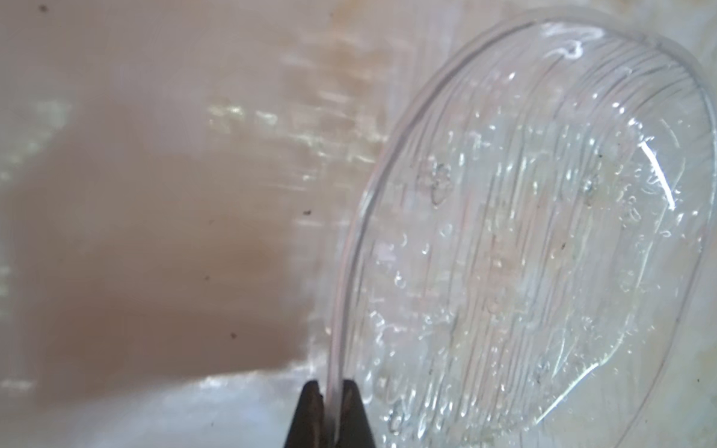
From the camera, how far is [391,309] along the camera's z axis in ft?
0.386

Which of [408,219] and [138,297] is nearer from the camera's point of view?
[138,297]

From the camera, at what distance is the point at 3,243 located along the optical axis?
0.228 ft

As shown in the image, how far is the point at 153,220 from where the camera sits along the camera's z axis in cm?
8.0

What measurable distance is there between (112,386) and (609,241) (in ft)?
0.530

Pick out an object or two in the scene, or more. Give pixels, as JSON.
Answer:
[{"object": "clear glass plate", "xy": [526, 253]}]

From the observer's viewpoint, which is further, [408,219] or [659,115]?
[659,115]

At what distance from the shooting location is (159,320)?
8.8 cm

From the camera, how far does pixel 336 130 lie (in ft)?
0.303

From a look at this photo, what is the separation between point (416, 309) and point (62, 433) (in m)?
0.089

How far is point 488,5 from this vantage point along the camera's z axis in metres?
0.100

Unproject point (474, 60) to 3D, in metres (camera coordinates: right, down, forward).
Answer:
(0.030, -0.040, 0.103)

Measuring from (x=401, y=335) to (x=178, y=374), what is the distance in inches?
2.38

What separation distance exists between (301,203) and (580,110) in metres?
0.093

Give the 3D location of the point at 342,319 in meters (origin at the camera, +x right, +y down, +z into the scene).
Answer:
(-0.005, 0.023, 0.111)

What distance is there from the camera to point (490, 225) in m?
0.125

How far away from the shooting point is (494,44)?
0.105 metres

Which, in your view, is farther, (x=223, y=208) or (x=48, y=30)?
(x=223, y=208)
